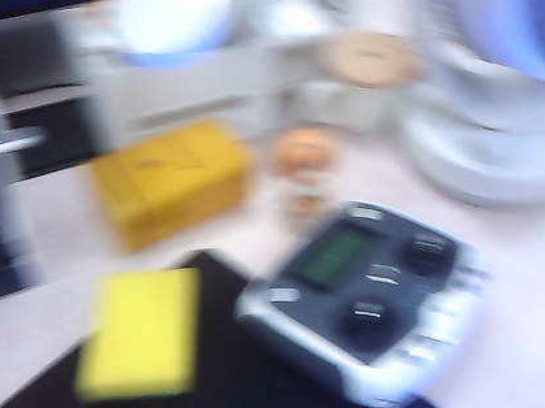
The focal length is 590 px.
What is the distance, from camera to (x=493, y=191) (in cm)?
57.5

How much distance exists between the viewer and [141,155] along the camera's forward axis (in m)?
0.55

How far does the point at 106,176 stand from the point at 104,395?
0.19m

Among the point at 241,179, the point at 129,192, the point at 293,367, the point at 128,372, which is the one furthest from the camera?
the point at 241,179

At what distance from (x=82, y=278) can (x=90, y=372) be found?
4.74 inches

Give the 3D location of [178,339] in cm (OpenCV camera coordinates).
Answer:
(-7.1, 10.3, 44.7)

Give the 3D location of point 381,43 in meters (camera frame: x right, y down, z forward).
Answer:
(0.123, -0.180, 0.665)

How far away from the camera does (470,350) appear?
0.48 meters

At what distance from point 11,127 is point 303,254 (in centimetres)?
37.9

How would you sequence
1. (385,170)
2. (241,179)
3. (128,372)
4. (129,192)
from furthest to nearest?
(385,170) → (241,179) → (129,192) → (128,372)

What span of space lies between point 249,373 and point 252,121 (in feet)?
0.96

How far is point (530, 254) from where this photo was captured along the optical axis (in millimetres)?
558

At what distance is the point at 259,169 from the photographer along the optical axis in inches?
24.98

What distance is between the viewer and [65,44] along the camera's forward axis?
674 millimetres

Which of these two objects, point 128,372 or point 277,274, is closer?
point 128,372

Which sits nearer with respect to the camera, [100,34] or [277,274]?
[277,274]

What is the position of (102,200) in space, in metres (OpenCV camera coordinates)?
(-0.148, -0.003, 0.523)

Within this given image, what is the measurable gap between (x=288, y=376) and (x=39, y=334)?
0.20 meters

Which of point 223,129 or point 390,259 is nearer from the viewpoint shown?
point 390,259

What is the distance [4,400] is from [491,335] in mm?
390

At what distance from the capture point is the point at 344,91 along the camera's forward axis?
0.63m

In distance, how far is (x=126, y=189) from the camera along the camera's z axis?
522mm

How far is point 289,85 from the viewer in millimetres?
641
